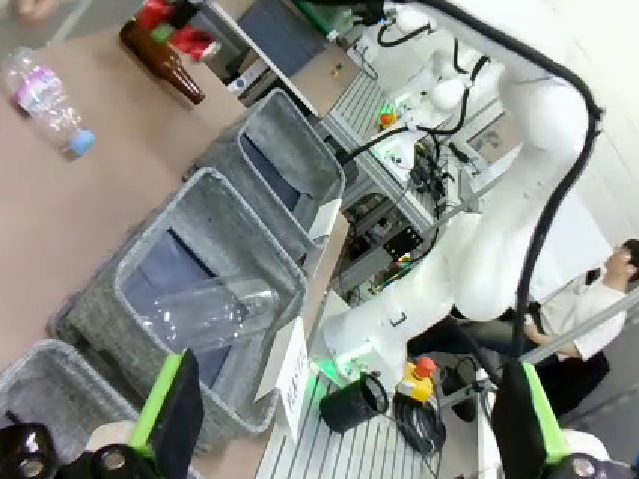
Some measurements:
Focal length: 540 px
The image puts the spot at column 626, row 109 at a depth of 3006 millimetres.
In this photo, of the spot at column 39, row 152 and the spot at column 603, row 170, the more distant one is the spot at column 603, row 170.
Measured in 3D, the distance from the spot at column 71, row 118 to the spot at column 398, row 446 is 851 millimetres.
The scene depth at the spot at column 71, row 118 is 667 millimetres.
